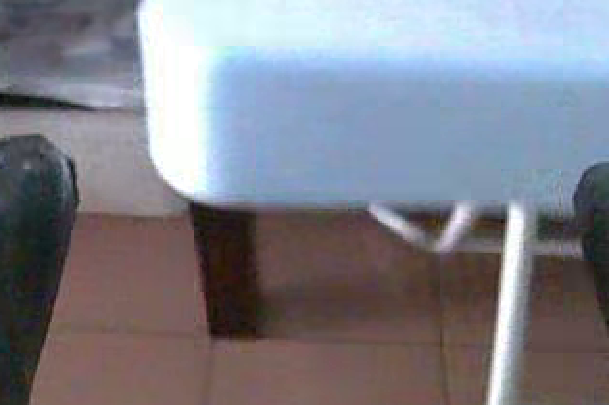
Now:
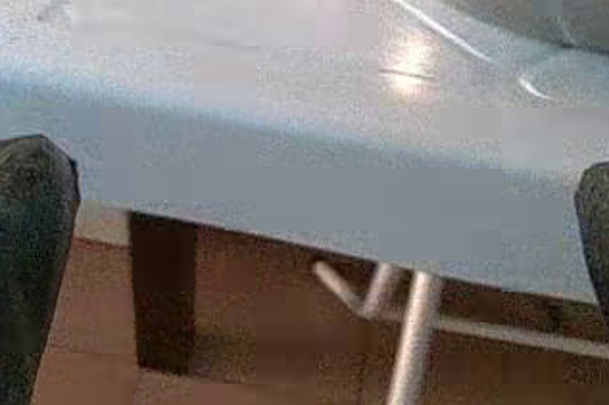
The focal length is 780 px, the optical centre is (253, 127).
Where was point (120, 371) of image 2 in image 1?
[192, 343]
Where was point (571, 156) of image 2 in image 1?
out of view
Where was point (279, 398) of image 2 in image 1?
[361, 347]
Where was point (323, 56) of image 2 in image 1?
out of view
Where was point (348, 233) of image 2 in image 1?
out of view
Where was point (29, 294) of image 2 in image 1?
on the gripper
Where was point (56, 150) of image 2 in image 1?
on the gripper
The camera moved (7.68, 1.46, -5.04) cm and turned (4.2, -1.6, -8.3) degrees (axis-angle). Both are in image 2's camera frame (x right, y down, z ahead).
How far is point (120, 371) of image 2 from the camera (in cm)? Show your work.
Same point in image 1: (192, 343)
Lens distortion: small
Without the rotation = (192, 343) rotated by (-4.2, 1.6, 8.3) degrees = (177, 395)
Disparity in x = 177 - 120 = 57 px
Pixels from centre = 177 - 253 = -76 px
Depth = (focal length · move right - pixels from centre · move ahead) / disparity = (780 · 7.68 - (-76) · (-5.04)) / 57 = (5990.4 - 383.04) / 57 = 5607.36 / 57 = 98.4 cm
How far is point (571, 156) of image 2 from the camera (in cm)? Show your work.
Same point in image 1: out of view, so can't triangulate
Depth by eye ≈ 18.8 cm
